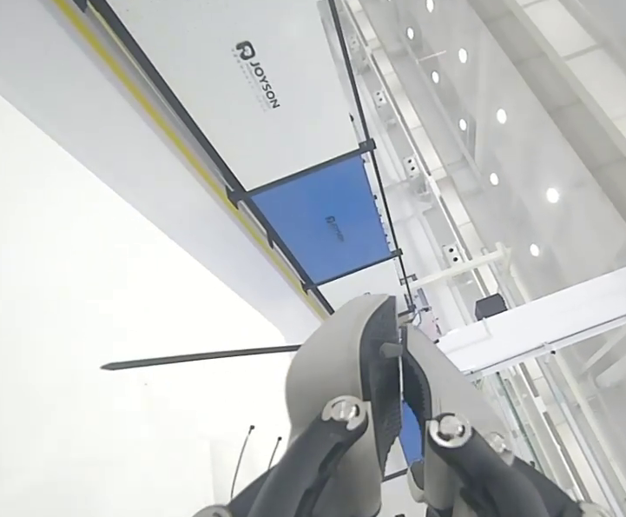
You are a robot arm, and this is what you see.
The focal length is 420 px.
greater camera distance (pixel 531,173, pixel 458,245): pixel 458,245
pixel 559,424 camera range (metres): 4.3
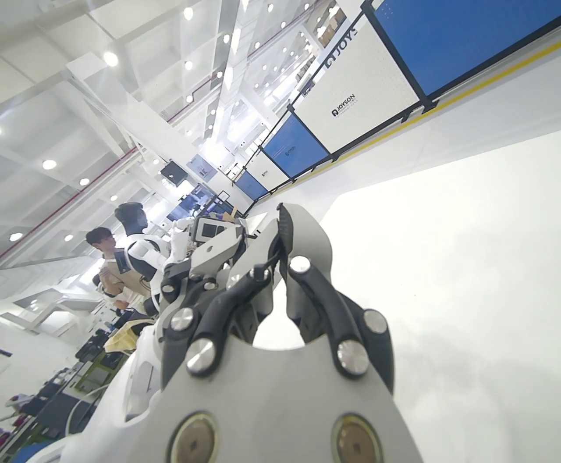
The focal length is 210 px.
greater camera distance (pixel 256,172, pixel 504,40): pixel 256,172
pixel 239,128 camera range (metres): 7.1
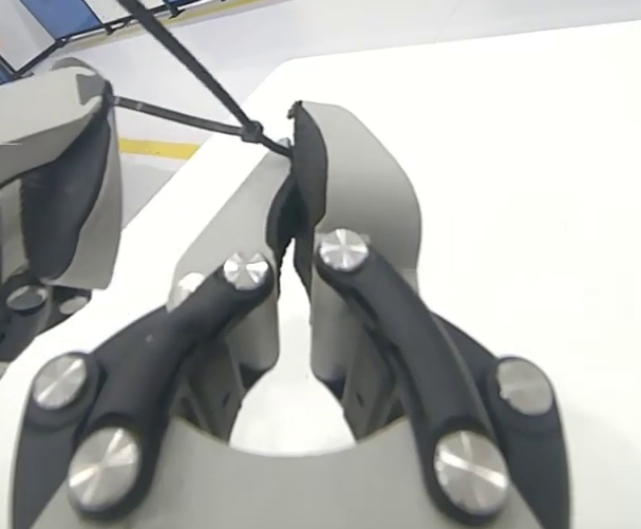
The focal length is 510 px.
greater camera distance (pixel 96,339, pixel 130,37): pixel 130,37
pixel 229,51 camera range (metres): 2.5
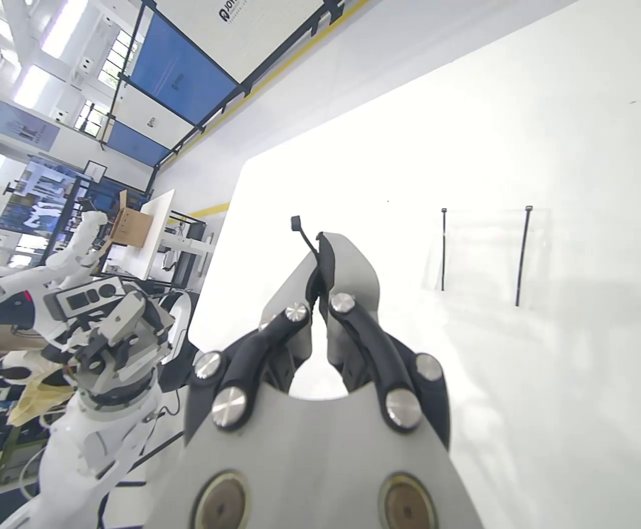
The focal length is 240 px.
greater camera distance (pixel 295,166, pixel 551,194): pixel 295,166
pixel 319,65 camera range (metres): 1.8
